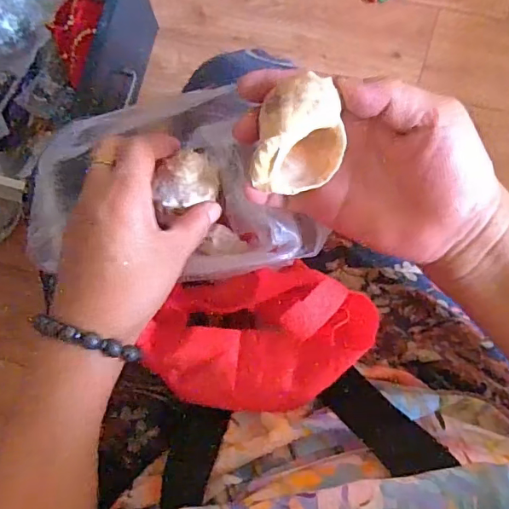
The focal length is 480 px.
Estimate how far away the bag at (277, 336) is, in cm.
29.2
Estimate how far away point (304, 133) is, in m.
0.234
